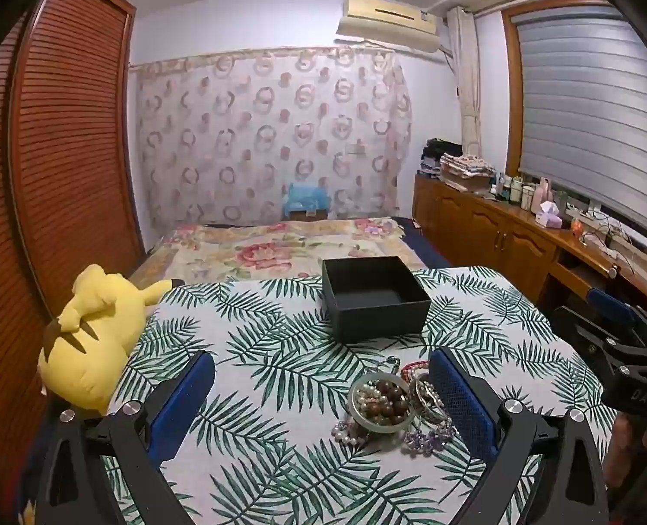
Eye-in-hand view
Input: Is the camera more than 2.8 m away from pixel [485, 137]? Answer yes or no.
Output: No.
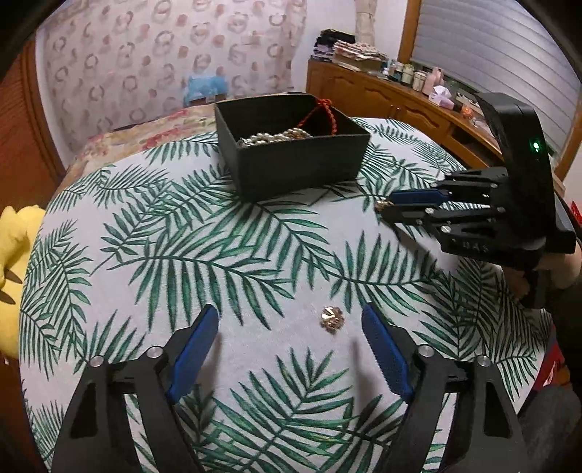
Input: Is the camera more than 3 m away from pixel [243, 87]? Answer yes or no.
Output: No.
